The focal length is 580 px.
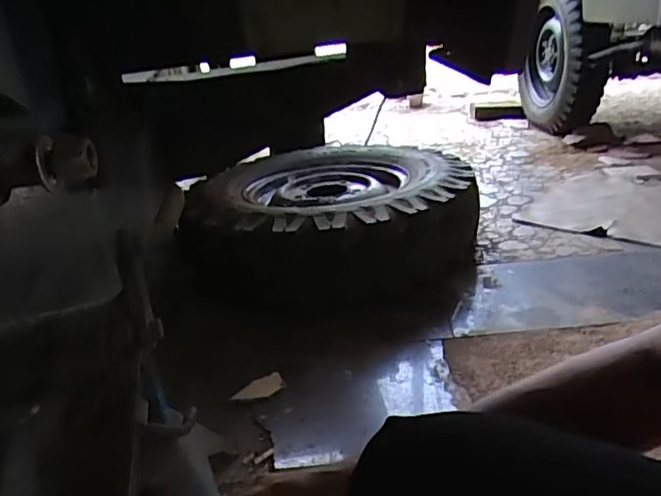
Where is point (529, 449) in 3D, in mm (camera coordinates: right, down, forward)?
(111, 113, 323)

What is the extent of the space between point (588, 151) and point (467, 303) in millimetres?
820

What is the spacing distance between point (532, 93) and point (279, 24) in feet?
3.919

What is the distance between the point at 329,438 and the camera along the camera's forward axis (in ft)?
3.070

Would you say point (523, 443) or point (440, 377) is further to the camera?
point (440, 377)

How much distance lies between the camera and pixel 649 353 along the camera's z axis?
37.9 centimetres

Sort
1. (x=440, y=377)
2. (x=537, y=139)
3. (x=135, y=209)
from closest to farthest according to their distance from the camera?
(x=135, y=209) < (x=440, y=377) < (x=537, y=139)

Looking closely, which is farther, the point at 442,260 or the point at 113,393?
the point at 442,260

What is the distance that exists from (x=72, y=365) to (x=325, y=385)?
568 mm

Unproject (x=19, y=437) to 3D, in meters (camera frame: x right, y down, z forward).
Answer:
(-0.455, 0.278, 0.843)

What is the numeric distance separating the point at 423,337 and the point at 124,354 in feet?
2.265

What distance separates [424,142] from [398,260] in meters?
1.140

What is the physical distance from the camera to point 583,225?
138.3cm

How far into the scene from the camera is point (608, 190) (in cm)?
148.9

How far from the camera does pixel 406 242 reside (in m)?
1.185

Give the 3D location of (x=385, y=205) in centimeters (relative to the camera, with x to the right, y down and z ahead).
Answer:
(11.3, -8.8, 117.8)

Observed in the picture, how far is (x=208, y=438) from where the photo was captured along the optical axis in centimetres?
87.7

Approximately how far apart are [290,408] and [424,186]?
0.538m

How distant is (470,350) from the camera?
107.1cm

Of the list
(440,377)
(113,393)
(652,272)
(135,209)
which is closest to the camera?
(113,393)

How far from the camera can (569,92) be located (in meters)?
1.622

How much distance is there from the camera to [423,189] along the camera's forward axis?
47.94 inches
